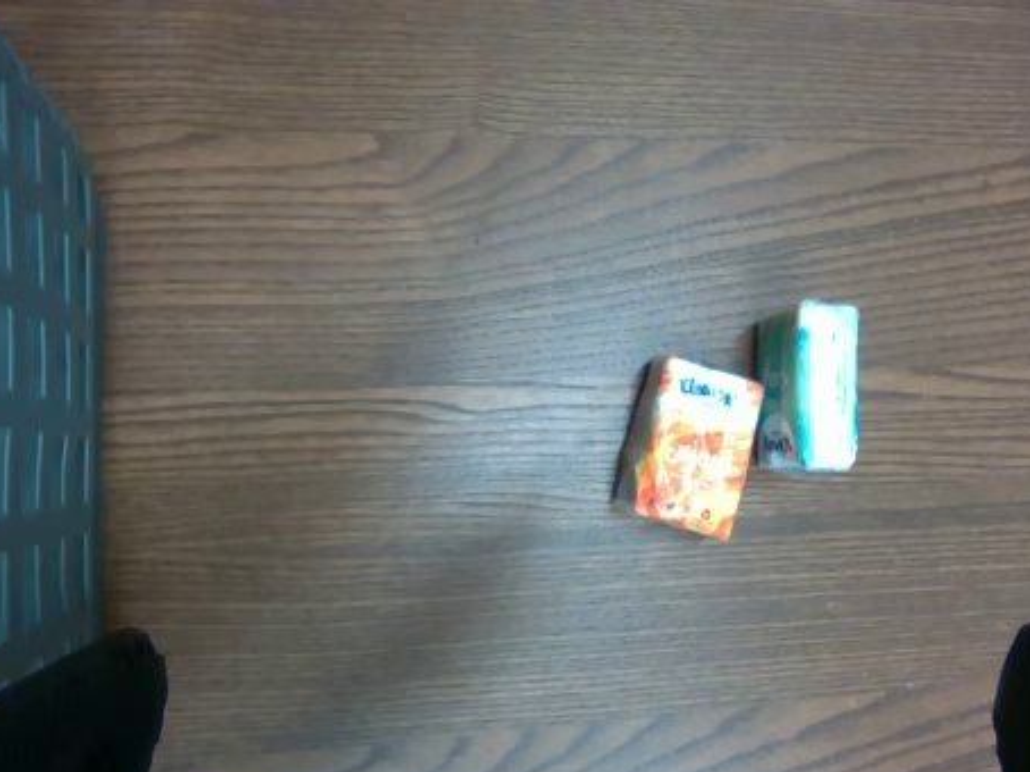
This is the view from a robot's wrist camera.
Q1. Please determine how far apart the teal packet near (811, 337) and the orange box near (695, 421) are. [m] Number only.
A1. 0.062

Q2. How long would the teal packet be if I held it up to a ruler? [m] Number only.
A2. 0.074

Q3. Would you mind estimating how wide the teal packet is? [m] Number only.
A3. 0.041

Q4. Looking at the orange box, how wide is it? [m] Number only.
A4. 0.055

